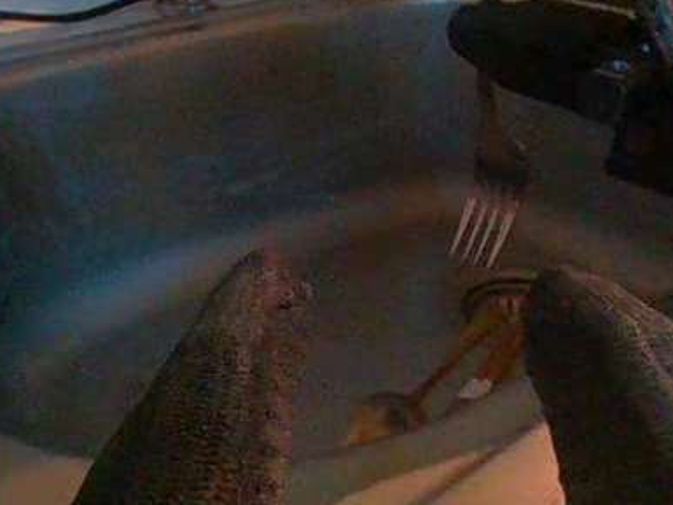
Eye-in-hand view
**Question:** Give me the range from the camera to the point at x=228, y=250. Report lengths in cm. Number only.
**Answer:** 52.6

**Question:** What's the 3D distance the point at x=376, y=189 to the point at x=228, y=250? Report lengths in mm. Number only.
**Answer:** 139

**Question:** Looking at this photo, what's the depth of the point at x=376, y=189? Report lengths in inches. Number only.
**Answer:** 23.1

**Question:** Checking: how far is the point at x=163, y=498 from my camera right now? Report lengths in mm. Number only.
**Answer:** 62

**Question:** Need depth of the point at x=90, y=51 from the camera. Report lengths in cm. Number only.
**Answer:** 43.8

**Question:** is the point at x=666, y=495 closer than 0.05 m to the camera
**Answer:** No.

